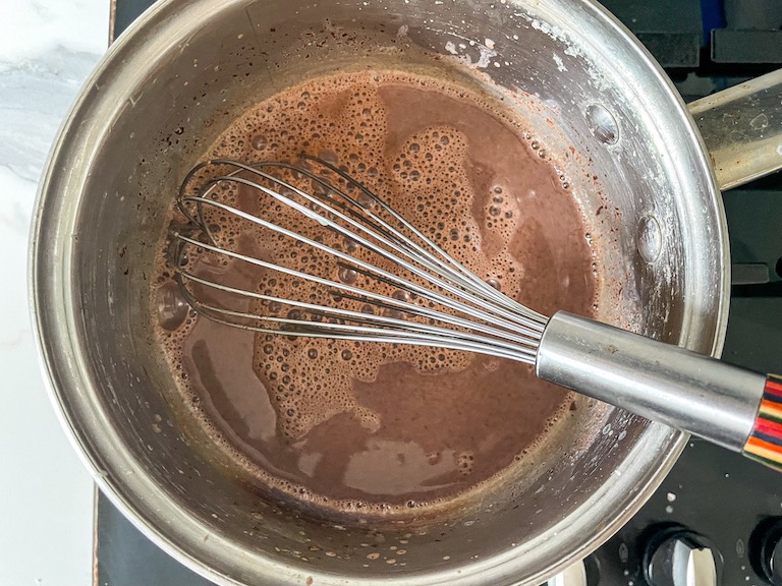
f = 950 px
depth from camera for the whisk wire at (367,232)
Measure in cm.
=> ~31.8 cm
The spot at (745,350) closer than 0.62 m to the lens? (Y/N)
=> Y
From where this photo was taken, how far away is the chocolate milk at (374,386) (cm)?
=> ~34.6 cm
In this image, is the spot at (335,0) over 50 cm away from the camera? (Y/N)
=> N
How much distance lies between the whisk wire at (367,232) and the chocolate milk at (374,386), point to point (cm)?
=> ~6.1 cm
